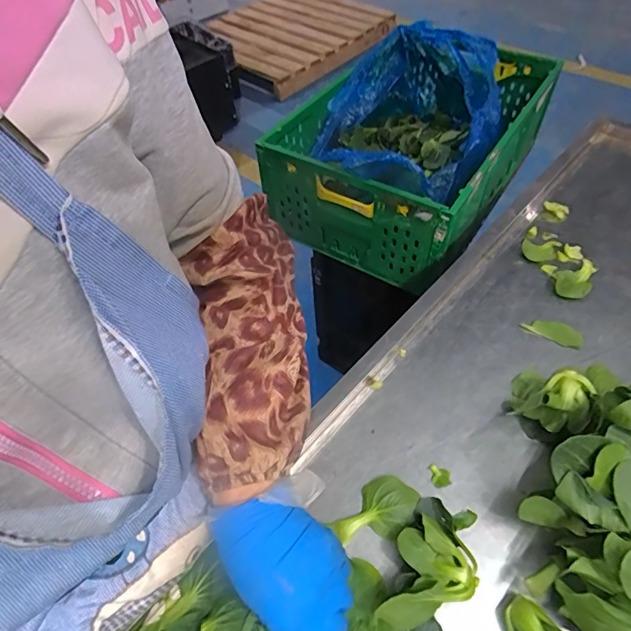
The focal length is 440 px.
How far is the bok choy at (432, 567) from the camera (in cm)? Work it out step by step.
Edge pixels: (436, 498), (395, 630)
Physical size ~ 11.2 cm
Apparent size = sqrt((436 - 395)**2 + (630 - 498)**2) = 138 px
Depth = focal length * physical size / apparent size = 440 * 11.2 / 138 = 35.7 cm
